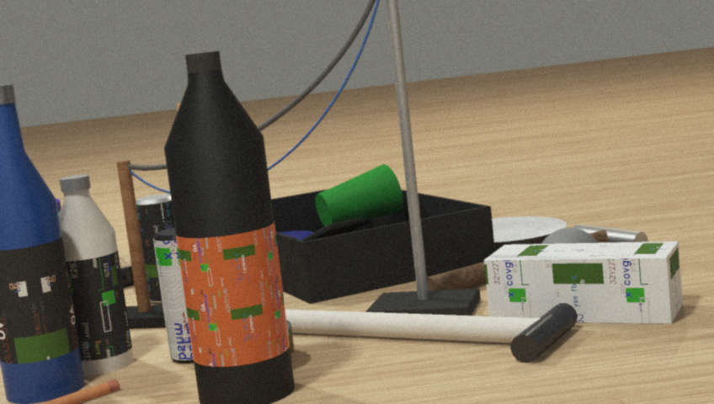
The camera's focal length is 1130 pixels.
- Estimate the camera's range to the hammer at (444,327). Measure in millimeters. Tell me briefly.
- Around 1115 millimeters.
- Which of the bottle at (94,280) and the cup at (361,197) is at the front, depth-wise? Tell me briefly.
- It's the bottle.
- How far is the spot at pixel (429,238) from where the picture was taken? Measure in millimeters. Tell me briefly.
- About 1402 millimeters.
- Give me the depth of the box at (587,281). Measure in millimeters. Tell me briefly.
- 1125 millimeters.
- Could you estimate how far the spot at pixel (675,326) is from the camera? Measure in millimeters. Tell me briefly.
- 1090 millimeters, roughly.
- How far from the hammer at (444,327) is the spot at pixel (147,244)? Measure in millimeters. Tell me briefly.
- They're about 466 millimeters apart.
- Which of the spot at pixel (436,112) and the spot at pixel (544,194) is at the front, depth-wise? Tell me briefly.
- The spot at pixel (544,194) is in front.
